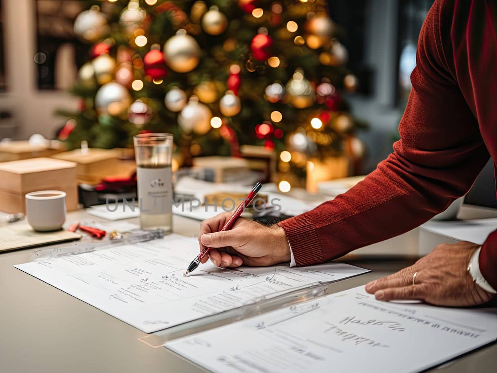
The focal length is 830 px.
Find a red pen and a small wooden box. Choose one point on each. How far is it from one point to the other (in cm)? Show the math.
Red pen: pixel (227, 223), depth: about 99.9 cm
Small wooden box: pixel (32, 181), depth: about 127.6 cm
Offset in the image plane: about 29.6 cm
Depth offset = 127.6 - 99.9 = 27.7 cm
Straight-line distance = sqrt(offset in the image plane^2 + depth offset^2) = sqrt(29.6^2 + 27.7^2) = 40.5 cm
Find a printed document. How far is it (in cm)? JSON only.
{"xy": [165, 286], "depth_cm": 92.1}
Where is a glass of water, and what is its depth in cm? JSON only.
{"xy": [154, 179], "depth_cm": 114.5}
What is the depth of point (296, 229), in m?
1.002
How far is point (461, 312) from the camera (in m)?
0.841
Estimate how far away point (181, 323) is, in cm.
82.1
